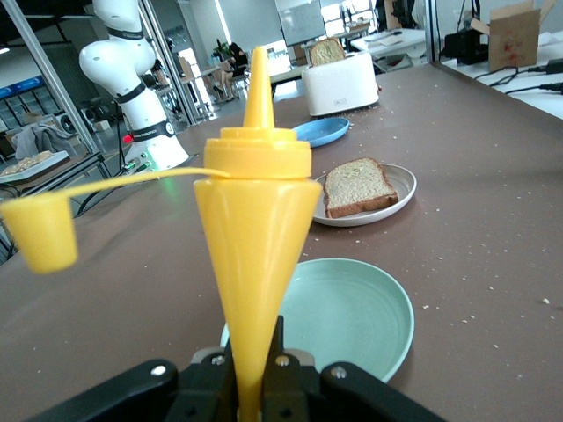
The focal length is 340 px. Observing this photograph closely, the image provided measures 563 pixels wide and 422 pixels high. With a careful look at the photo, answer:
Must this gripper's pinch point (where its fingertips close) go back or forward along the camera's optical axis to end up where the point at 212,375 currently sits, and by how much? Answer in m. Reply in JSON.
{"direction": "back", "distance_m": 0.054}

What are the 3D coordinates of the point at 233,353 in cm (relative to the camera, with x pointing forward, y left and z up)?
(11.7, 1.7, -4.9)

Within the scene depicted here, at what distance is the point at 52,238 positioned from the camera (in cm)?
9.5

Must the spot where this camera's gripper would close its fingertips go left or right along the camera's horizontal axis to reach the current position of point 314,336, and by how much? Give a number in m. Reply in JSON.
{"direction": "right", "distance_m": 0.043}

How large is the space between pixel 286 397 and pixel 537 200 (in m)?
0.510

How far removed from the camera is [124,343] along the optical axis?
1.424ft

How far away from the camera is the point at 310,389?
10.8cm

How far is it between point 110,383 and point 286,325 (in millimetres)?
291

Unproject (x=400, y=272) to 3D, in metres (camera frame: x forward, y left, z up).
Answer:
(0.412, -0.142, -0.072)

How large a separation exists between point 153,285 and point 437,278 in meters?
0.411

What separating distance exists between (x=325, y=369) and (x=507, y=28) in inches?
51.24

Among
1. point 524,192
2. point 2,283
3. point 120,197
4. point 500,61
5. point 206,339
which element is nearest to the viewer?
point 206,339

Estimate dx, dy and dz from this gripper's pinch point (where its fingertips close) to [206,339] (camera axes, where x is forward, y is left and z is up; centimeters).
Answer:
(23.8, 8.1, -9.1)

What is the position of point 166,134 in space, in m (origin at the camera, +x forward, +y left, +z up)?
(1.056, 0.364, 0.242)

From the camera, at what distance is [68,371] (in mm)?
417

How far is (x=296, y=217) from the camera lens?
0.110 metres

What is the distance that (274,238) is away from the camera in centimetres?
10.8

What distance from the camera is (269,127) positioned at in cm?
11.6

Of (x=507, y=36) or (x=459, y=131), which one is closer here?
(x=459, y=131)

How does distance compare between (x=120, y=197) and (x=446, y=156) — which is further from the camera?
(x=120, y=197)

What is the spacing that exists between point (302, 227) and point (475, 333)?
285mm

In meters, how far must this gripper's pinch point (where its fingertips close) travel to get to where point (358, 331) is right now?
0.210

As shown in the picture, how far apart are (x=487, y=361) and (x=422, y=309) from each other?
7.7 cm

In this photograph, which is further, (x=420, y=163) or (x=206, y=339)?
(x=420, y=163)

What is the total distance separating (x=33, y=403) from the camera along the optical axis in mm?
387

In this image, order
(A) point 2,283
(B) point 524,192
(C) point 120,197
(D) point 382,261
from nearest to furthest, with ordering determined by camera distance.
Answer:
(D) point 382,261 → (B) point 524,192 → (A) point 2,283 → (C) point 120,197

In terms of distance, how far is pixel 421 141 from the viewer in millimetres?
743
